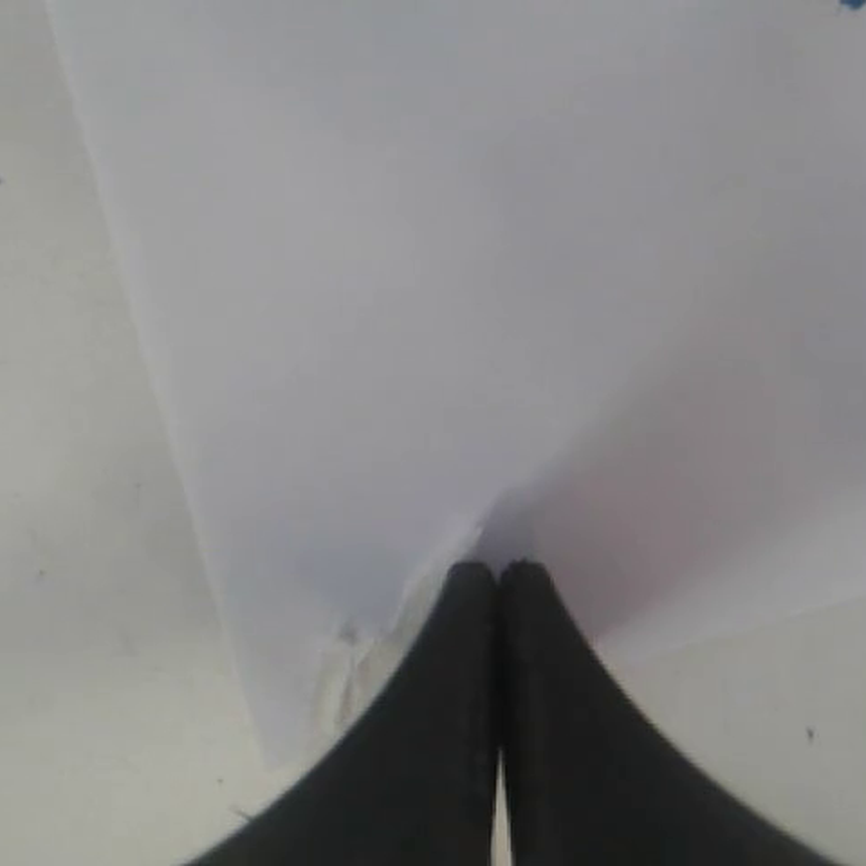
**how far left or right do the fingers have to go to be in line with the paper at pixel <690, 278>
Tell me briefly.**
Just about 2.7cm to the right.

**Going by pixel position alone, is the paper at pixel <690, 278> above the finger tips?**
Yes.

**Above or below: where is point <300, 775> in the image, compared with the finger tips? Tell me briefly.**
Point <300, 775> appears below the finger tips in the image.

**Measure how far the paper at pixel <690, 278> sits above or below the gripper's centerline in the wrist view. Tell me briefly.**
I'd say 4.3cm up.

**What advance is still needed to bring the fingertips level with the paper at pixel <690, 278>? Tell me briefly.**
Around 2.1cm to go.

